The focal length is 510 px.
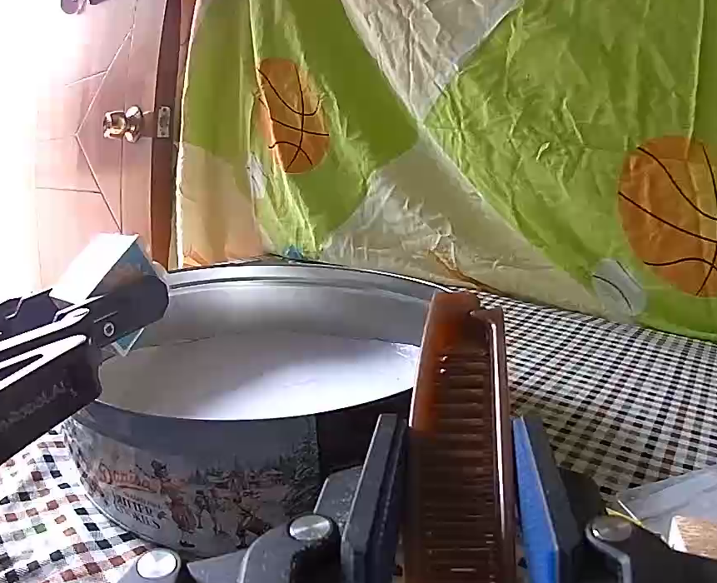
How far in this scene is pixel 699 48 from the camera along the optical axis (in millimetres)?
375

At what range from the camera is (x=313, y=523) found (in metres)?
0.076

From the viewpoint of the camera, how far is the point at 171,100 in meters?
0.807

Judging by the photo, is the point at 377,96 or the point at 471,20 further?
the point at 377,96

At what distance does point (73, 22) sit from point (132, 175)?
525 mm

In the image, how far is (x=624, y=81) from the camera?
0.427 m

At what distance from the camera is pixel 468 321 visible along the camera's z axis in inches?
5.57

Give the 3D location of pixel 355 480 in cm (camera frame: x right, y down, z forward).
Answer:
(-0.2, 3.6, 9.4)

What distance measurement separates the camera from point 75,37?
3.173 feet

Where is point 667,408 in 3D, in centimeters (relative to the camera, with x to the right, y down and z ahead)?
(22.2, 8.7, 31.7)

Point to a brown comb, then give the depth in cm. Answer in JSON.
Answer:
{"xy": [461, 475], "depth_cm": 10.8}

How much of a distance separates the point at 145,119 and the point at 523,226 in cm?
67.2

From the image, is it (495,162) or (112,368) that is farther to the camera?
(495,162)

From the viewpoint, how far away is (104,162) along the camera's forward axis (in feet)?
3.028

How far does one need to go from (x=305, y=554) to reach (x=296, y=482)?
119 mm

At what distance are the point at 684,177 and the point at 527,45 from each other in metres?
0.215

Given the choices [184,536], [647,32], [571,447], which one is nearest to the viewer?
[184,536]

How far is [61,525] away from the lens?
19.2cm
